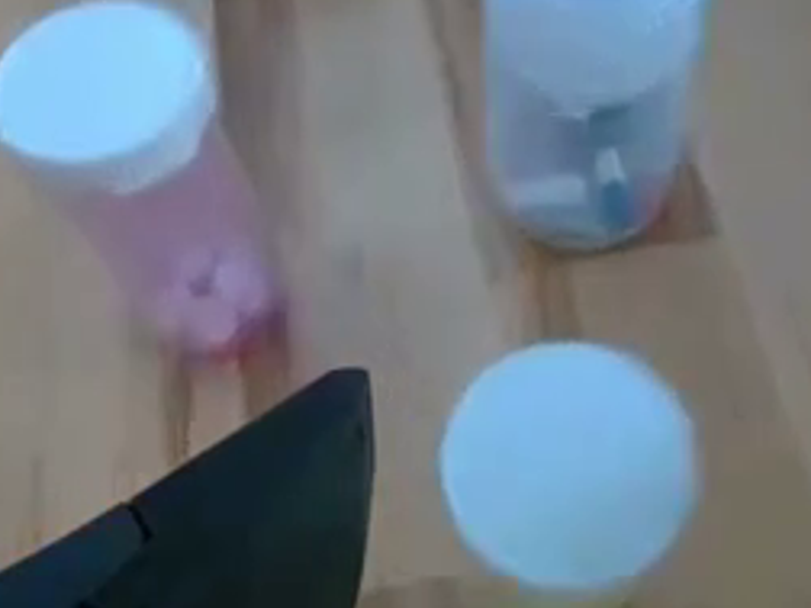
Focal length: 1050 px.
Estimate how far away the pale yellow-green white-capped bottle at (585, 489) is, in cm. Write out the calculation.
Actual size: about 3.3 cm
Edge pixels: (461, 540), (697, 445)
Size in the image = sqrt((697 - 461)^2 + (540 - 445)^2) = 254 px
Distance = focal length * actual size / size in the image = 1050 * 3.3 / 254 = 13.6 cm
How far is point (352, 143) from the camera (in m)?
0.198
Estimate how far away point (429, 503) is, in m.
0.164
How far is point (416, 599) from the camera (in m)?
0.156
